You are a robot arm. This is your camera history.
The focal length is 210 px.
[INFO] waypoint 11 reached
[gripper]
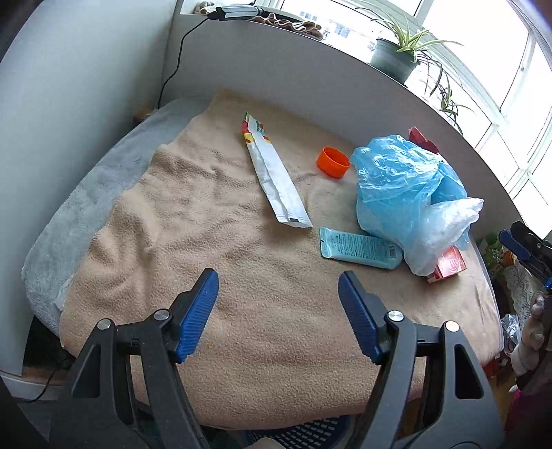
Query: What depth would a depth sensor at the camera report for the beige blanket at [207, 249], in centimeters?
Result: Around 16.3cm.
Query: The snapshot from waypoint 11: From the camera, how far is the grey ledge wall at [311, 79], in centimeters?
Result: 32.1cm.
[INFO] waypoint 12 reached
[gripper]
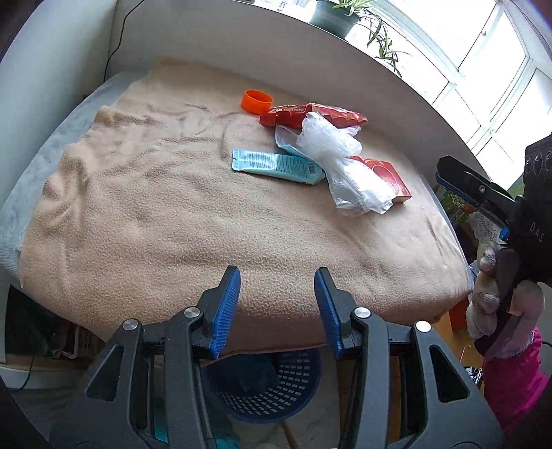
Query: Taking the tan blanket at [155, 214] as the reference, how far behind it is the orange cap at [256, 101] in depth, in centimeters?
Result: 12.0cm behind.
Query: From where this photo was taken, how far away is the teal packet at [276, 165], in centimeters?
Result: Approximately 22.1cm.
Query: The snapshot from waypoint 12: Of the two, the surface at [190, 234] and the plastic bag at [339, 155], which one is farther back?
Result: The plastic bag at [339, 155], by depth.
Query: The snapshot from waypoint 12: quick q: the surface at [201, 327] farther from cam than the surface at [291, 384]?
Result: No
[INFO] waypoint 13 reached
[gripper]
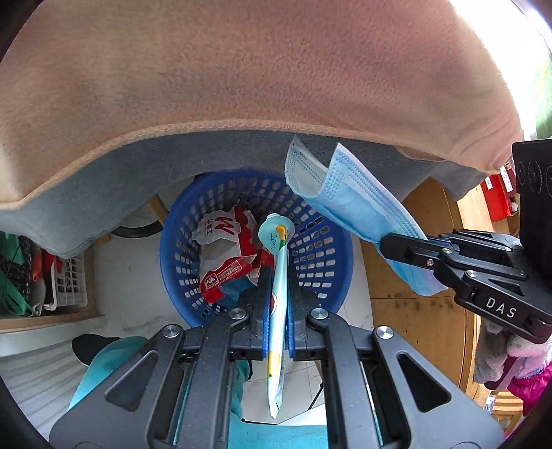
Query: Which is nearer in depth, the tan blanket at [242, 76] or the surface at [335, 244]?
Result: The tan blanket at [242, 76] is in front.
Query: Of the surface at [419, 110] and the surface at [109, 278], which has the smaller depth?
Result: The surface at [419, 110] sits closer.
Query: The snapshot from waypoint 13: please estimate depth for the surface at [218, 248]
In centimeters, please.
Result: It's about 30.2cm away.
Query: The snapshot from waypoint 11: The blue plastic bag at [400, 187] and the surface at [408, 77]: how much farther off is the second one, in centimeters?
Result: The surface at [408, 77] sits 27.7cm further back.
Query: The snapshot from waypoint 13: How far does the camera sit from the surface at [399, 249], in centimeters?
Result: Roughly 12.6cm.
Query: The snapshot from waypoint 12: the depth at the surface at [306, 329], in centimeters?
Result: I'd say 15.5cm.
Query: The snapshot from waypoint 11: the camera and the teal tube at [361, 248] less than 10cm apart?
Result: No
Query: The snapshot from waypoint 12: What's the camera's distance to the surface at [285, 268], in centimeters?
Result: Maybe 16.3cm.
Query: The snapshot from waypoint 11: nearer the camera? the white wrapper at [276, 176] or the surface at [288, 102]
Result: Looks like the white wrapper at [276, 176].
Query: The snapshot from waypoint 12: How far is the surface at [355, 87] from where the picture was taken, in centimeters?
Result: Somewhere near 39.0cm.
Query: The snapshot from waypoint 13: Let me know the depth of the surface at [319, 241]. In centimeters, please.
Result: Close to 34.1cm.
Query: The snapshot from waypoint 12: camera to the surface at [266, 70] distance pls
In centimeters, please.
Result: I'd estimate 36.0cm.
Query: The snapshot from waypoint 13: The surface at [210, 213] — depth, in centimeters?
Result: Depth: 32.6cm.
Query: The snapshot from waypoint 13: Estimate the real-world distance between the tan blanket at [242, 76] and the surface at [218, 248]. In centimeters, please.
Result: It's about 26.6cm.
